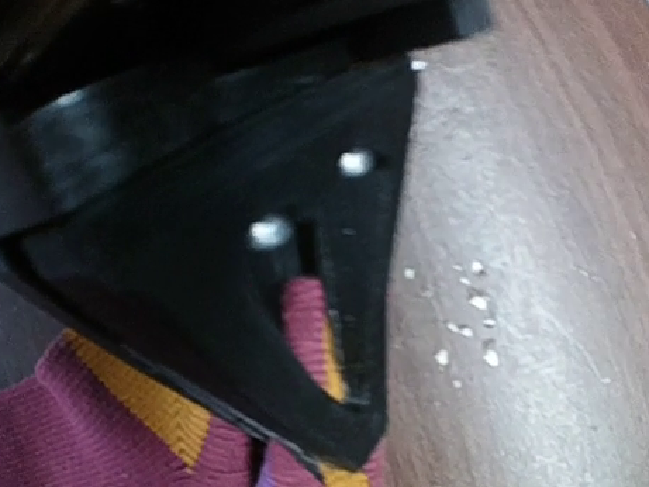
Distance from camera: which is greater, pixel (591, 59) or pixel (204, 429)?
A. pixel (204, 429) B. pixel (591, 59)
B
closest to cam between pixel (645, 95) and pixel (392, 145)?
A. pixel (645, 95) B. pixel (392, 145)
B
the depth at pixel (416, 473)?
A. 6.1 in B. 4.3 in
B
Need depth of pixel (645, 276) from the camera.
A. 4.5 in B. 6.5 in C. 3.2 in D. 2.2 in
A
